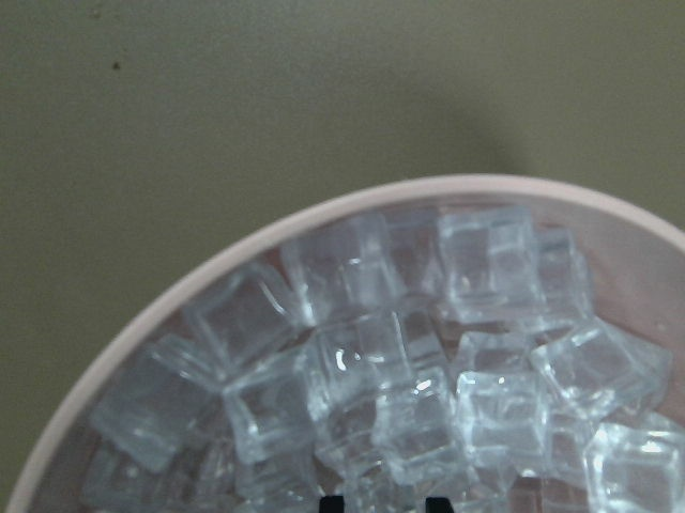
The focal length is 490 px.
<question>Depth estimate for the surface at [142, 430], please.</question>
<answer>roughly 10.8cm</answer>
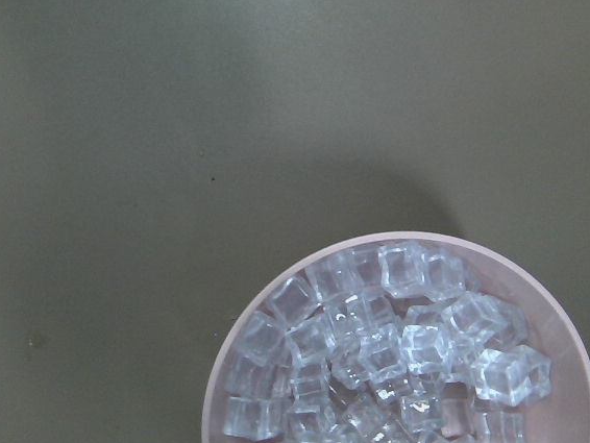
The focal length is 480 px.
<question>Depth estimate for the surface at [7, 165], please.</question>
<answer>roughly 31.4cm</answer>
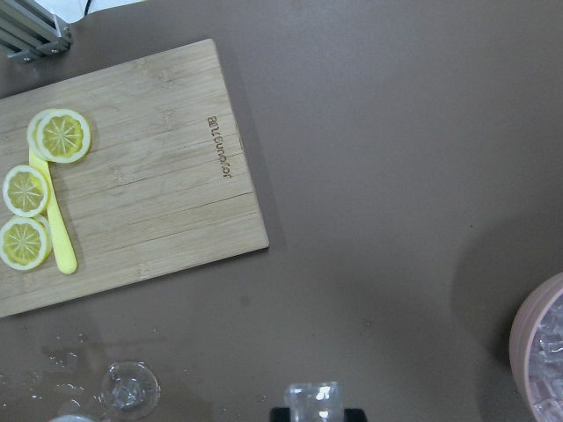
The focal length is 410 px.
<question>Depth estimate for the surface at [488, 236], please.</question>
<answer>roughly 45.7cm</answer>
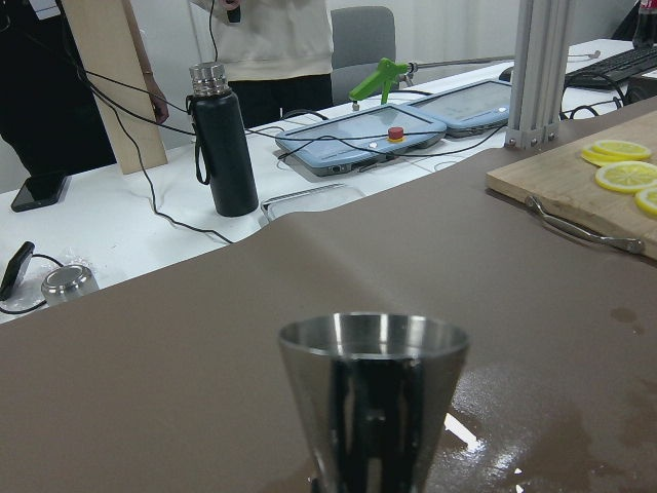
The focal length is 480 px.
<question>Depth estimate for the surface at [359, 140], please.</question>
<answer>roughly 91.9cm</answer>
